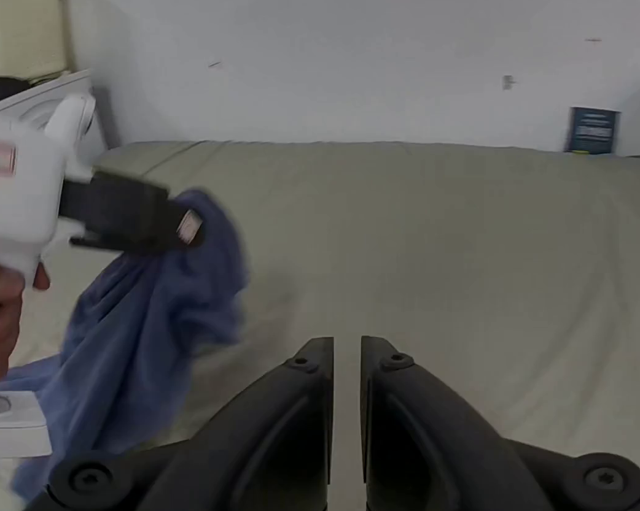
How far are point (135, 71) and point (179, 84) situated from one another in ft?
0.844

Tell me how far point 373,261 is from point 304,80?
76.0cm

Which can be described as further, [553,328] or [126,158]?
[126,158]

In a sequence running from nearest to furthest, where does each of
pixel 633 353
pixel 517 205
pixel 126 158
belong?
1. pixel 633 353
2. pixel 517 205
3. pixel 126 158

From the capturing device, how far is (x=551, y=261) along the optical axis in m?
0.462

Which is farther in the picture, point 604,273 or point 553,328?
point 604,273

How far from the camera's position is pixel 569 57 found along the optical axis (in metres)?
0.718

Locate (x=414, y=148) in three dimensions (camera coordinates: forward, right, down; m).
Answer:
(0.907, 0.261, -0.292)

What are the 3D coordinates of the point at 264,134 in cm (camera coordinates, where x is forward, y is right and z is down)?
(117.2, -20.2, -42.2)

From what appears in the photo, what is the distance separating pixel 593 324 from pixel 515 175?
1.540 feet

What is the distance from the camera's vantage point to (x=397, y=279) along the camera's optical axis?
490 mm

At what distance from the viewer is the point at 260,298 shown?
1.597 feet

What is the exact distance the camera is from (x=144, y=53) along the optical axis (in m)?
1.126

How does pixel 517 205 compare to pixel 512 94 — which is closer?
pixel 517 205

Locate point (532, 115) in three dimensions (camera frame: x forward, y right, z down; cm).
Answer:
(86.0, 64.5, -40.4)

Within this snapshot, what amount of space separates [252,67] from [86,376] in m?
1.090

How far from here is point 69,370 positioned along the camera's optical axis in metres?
0.227

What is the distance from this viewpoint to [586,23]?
2.091ft

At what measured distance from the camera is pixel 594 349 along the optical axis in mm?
329

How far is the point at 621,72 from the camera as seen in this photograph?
26.53 inches

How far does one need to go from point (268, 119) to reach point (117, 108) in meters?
0.793

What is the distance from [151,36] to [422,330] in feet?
4.547

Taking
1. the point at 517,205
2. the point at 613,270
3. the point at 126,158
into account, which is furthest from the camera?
the point at 126,158
